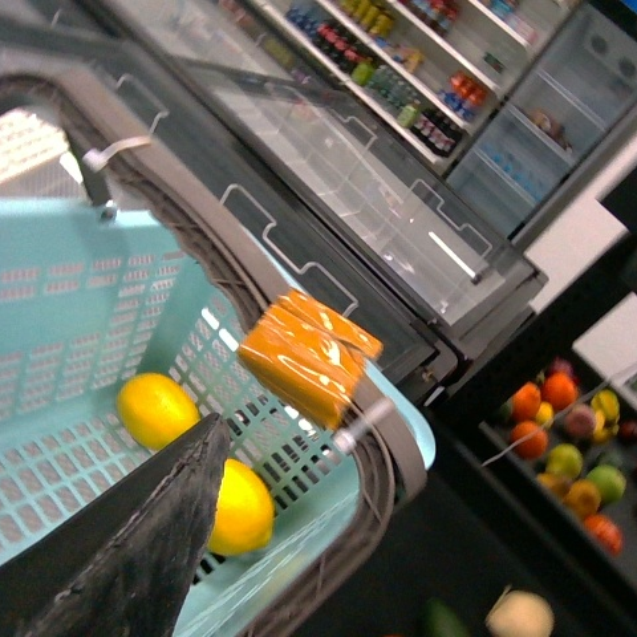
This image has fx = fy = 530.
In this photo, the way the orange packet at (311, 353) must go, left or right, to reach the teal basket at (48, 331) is left.
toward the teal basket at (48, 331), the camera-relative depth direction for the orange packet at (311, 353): farther
